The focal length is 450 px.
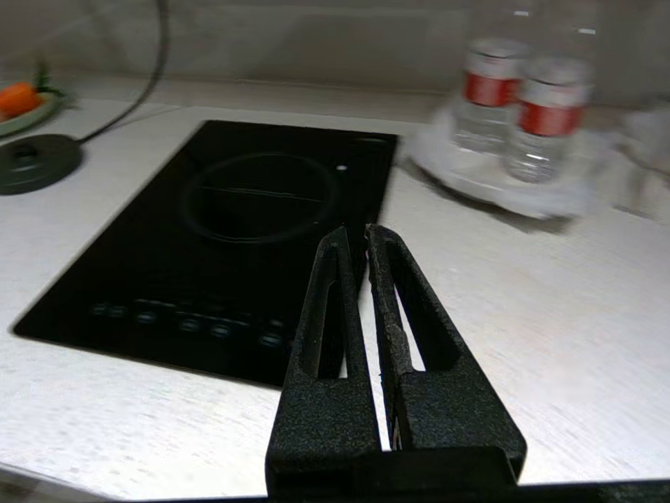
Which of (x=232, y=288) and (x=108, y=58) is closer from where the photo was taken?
(x=232, y=288)

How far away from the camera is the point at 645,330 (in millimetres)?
382

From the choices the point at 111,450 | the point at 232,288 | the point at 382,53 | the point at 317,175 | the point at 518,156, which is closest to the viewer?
the point at 111,450

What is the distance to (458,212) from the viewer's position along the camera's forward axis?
50.7cm

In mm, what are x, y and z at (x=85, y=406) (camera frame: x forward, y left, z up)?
(343, 192, -119)

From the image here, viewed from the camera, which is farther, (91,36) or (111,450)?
(91,36)

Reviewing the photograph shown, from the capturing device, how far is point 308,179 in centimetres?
55.8

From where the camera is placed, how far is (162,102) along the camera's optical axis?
739 mm

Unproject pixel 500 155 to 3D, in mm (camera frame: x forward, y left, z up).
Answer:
(536, -195, 114)

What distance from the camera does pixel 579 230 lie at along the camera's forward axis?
0.477 meters

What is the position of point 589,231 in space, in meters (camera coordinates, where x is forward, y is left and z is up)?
(0.477, -0.267, 0.021)

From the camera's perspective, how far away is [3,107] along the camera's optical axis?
0.684 metres

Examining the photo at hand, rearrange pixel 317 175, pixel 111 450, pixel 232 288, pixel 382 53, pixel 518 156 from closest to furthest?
pixel 111 450 → pixel 232 288 → pixel 518 156 → pixel 317 175 → pixel 382 53

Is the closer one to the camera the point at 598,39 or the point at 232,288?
the point at 232,288

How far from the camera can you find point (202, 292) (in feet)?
1.381

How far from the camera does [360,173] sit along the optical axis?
0.564 meters

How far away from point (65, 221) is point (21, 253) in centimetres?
6.0

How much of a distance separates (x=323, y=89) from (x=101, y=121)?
35.3 centimetres

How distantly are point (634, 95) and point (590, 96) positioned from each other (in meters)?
0.053

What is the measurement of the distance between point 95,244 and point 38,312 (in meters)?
0.094

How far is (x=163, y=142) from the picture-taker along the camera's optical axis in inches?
25.30

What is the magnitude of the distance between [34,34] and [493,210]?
2.545 ft

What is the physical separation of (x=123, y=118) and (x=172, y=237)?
1.105ft
